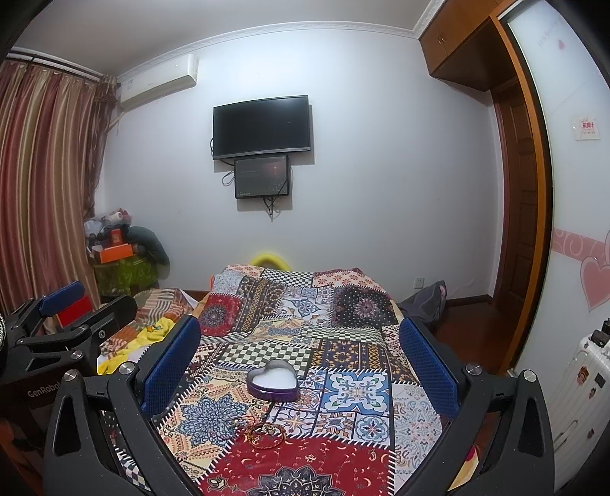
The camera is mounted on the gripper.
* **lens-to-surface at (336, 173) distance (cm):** 161
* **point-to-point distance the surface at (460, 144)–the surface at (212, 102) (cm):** 207
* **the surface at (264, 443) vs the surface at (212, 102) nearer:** surface at (264, 443)
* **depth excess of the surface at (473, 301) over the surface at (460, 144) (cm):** 28
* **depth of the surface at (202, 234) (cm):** 179
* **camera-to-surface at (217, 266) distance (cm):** 184
